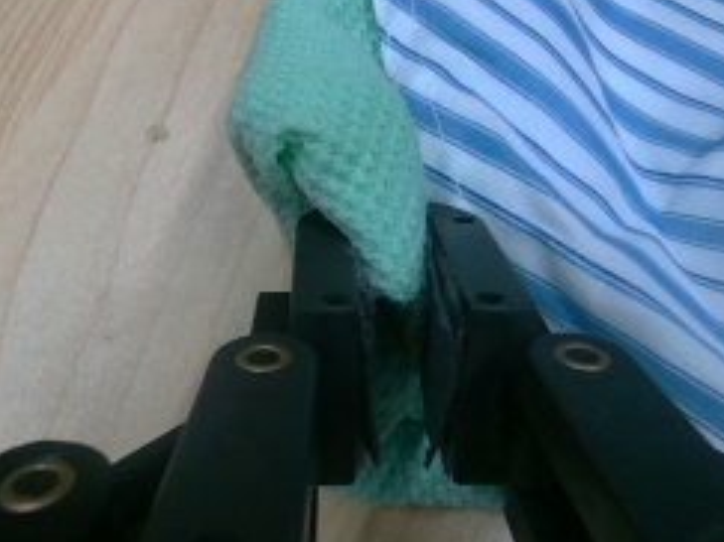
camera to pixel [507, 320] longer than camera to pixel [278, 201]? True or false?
false
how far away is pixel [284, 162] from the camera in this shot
4 inches
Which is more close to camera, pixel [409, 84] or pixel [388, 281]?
pixel [388, 281]
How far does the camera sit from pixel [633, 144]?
5 inches
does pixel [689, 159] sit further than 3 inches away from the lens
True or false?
true
